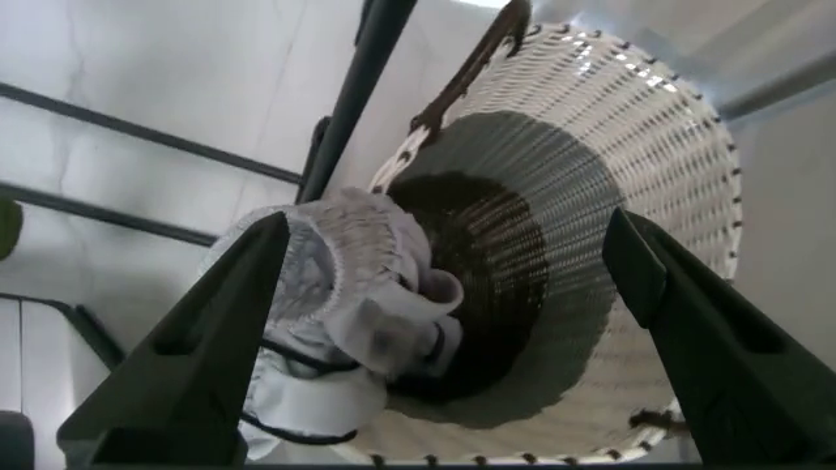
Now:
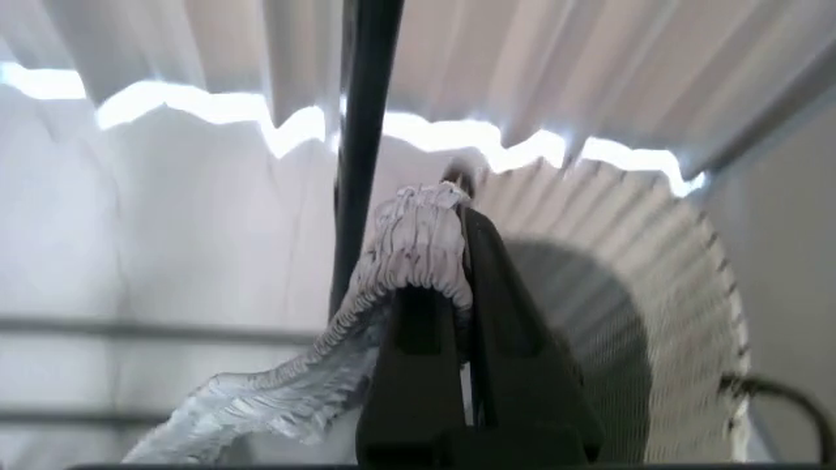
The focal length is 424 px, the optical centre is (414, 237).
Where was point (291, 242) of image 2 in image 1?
[280, 69]
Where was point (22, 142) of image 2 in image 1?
out of view
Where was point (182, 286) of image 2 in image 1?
[149, 87]
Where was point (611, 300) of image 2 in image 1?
[600, 211]
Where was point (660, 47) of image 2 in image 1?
out of view
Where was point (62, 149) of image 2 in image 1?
out of view
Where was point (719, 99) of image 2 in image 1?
[771, 36]
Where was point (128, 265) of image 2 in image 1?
[86, 46]
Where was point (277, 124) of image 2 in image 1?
out of view
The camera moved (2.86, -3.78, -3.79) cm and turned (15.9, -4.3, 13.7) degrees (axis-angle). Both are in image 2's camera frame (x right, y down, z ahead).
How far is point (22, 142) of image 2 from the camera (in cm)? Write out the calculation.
In image 1: out of view, so can't triangulate
Estimated depth: about 90.4 cm
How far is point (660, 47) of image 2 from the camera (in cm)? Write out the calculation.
In image 1: out of view, so can't triangulate
Estimated depth: about 97.5 cm
